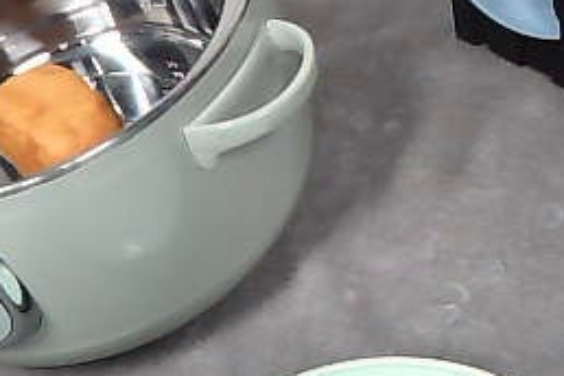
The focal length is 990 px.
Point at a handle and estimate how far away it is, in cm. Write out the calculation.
Pixel: (208, 138)
Opposite edges: (204, 167), (307, 34)
Size in the image = √((307 − 204)² + (167 − 34)²) = 168 px
Physical size ≈ 7.2 cm
Distance from the camera = focal length × physical size / size in the image = 990 × 7.2 / 168 = 42.4 cm
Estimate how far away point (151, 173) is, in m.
0.404
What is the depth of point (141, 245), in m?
0.422
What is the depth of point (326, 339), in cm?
46.4
